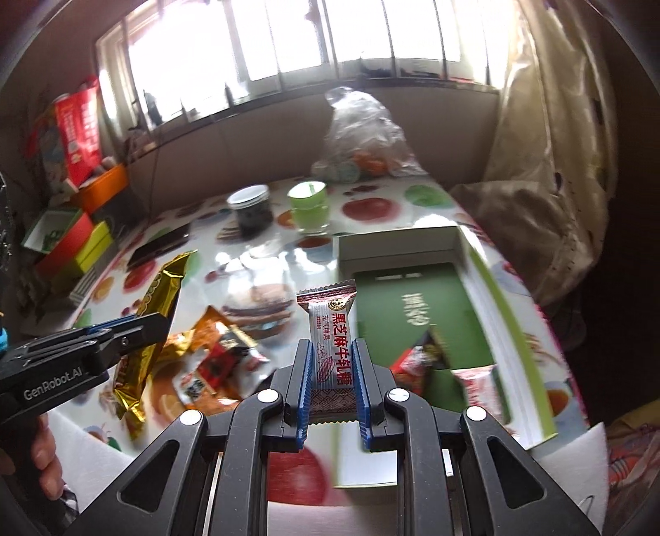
### Check: the surface at (351, 177) nearer than 24 cm to camera? True or false?
false

### Camera distance of the surface at (350, 471), in centimetres?
14 cm

### Is the distance from the camera to the surface at (166, 386) smaller than the distance from the camera to the surface at (339, 193)? True or false?
true

### Kindly provide the distance between the surface at (446, 168) and the surface at (166, 386). Report lengths in centimetres.
74 cm

### Find the real distance, not the image one, between the surface at (166, 135) and the surface at (339, 193). Report lengths in centimetres.
54 cm

